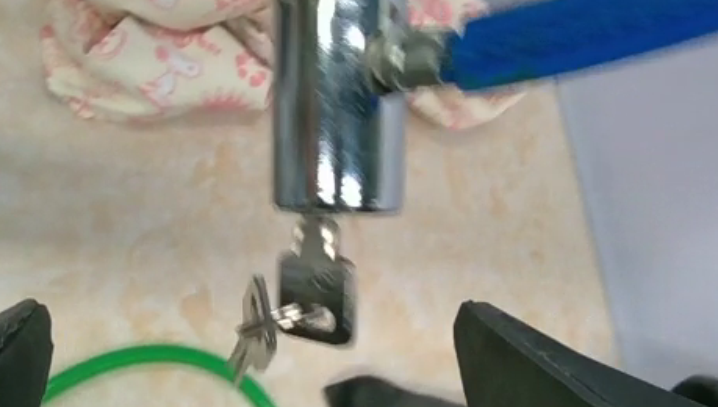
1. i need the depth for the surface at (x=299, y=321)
12.2 cm
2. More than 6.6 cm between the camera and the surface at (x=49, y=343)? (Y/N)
Y
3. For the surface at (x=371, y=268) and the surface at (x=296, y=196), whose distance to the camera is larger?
the surface at (x=371, y=268)
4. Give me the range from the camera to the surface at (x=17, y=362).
12.1 cm
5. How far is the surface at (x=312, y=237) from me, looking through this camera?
12.1 cm
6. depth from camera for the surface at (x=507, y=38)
10.7 cm
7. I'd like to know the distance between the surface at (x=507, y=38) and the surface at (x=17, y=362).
10.4 cm
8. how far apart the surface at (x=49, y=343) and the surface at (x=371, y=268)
46.2 cm
